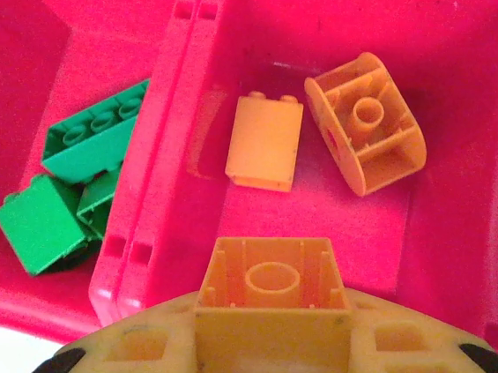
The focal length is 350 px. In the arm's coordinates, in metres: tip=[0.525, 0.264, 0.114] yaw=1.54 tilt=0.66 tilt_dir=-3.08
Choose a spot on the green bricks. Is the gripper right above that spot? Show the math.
Green bricks: pixel (65, 174)
Where the gripper would land: (270, 308)
Offset right in the image ≈ -0.106 m
Offset up in the image ≈ 0.056 m
Image right, in the arm's axes = (cos(yaw), sin(yaw)) = (cos(1.54), sin(1.54)) = (0.031, 1.000)
Image up, in the arm's axes = (-sin(yaw), cos(yaw)) = (-1.000, 0.031)
Move = offset right × image right + offset up × image up = -0.106 × (0.031, 1.000) + 0.056 × (-1.000, 0.031) = (-0.059, -0.104) m
Goal = tip + move = (0.525, 0.264) + (-0.059, -0.104) = (0.466, 0.160) m
Distance to move = √((-0.059)² + (-0.104)²) = 0.120 m
Lined up (within 0.02 m)? 0.120 ≥ 0.02, so no
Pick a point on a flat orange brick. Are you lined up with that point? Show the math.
Flat orange brick: pixel (264, 142)
Where the gripper would land: (270, 308)
Offset right in the image ≈ -0.005 m
Offset up in the image ≈ 0.065 m
Image right, in the arm's axes = (cos(yaw), sin(yaw)) = (cos(1.54), sin(1.54)) = (0.031, 1.000)
Image up, in the arm's axes = (-sin(yaw), cos(yaw)) = (-1.000, 0.031)
Move = offset right × image right + offset up × image up = -0.005 × (0.031, 1.000) + 0.065 × (-1.000, 0.031) = (-0.065, -0.003) m
Goal = tip + move = (0.525, 0.264) + (-0.065, -0.003) = (0.460, 0.261) m
Distance to move = √((-0.065)² + (-0.003)²) = 0.065 m
Lined up (within 0.02 m)? 0.065 ≥ 0.02, so no
